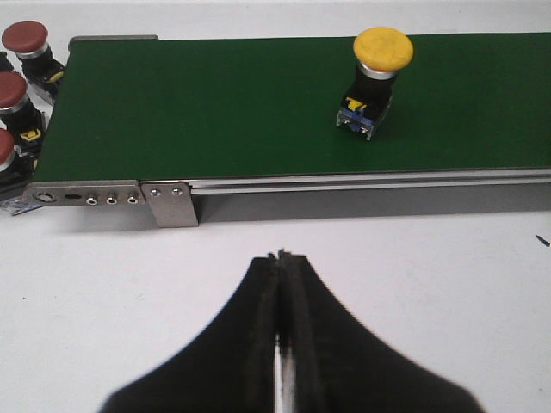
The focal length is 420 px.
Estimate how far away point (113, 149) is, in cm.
31.7
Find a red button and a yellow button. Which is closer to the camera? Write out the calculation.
Red button: pixel (26, 36), depth ≈ 37.1 cm
Yellow button: pixel (383, 49), depth ≈ 27.7 cm
Compare the depths: 27.7 < 37.1
Answer: yellow button
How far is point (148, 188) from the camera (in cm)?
30.8
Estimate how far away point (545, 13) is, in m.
0.53
